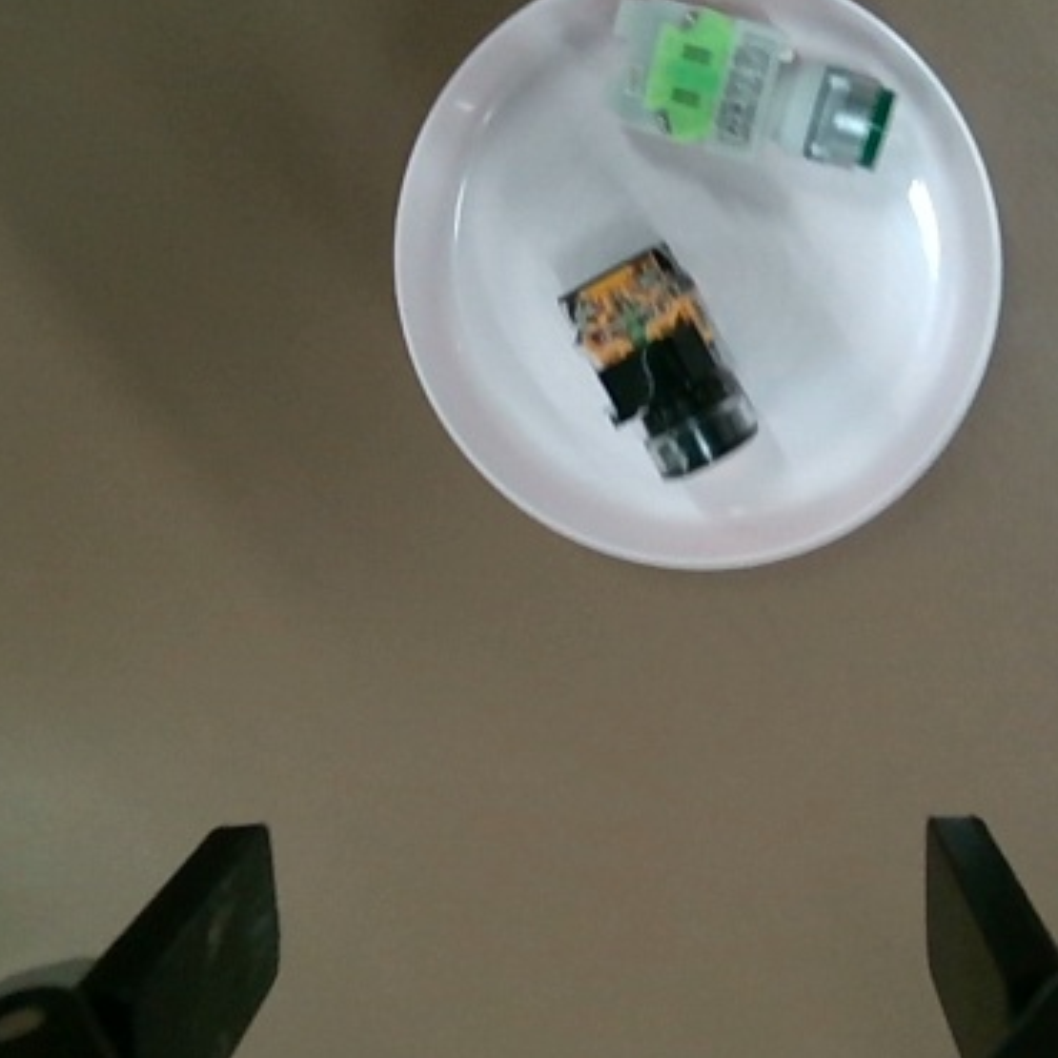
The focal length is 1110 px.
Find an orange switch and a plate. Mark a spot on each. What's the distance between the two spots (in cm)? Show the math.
Orange switch: pixel (661, 361), depth: about 32.9 cm
Plate: pixel (504, 275), depth: about 35.6 cm
Gap in the image plane: about 5.9 cm
Depth gap = 35.6 - 32.9 = 2.7 cm
Distance = sqrt(gap in the image plane^2 + depth gap^2) = sqrt(5.9^2 + 2.7^2) = 6.5 cm
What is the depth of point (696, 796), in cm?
40.3
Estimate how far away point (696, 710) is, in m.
0.393
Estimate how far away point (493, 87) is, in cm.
33.2
